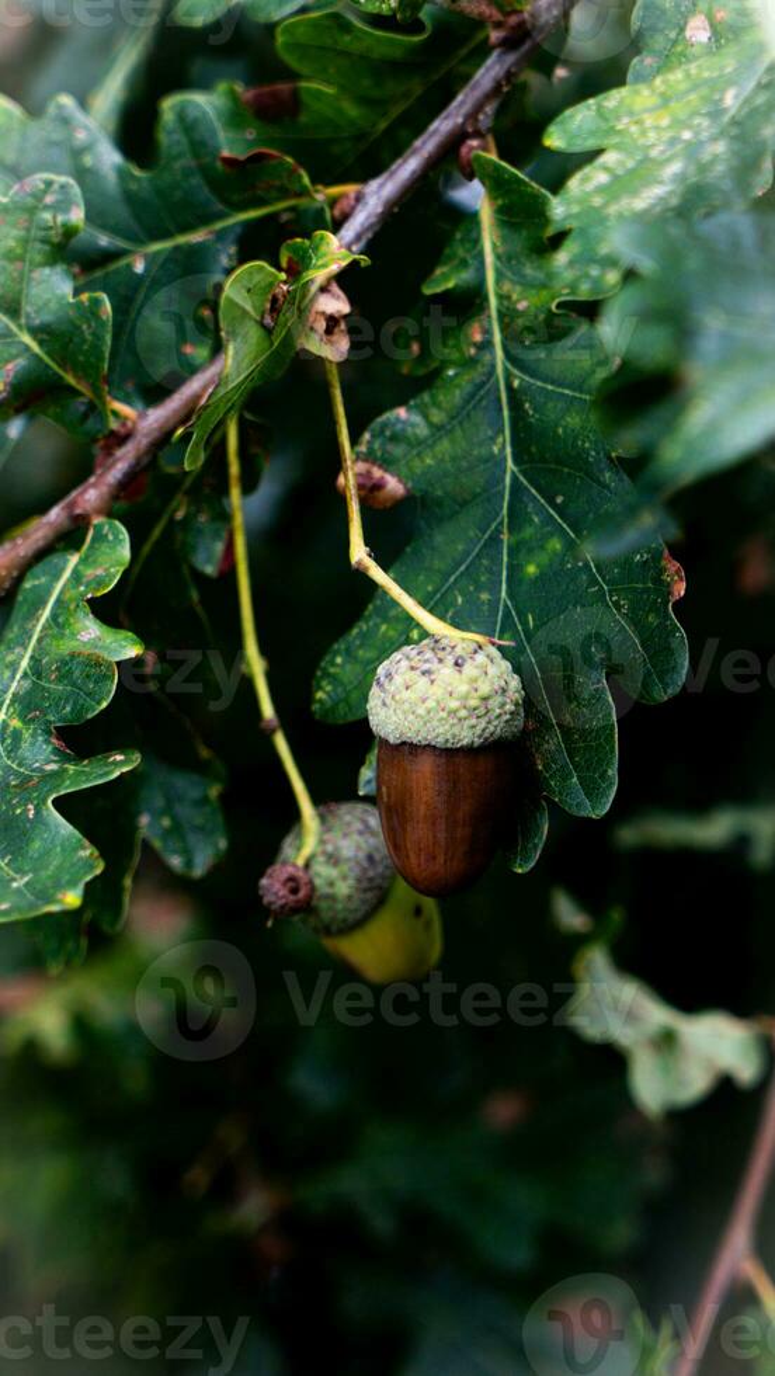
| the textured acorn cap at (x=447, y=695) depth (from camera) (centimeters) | 20.5 |
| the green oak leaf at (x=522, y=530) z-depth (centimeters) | 22.3 |
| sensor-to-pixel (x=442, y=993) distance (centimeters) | 35.3 |
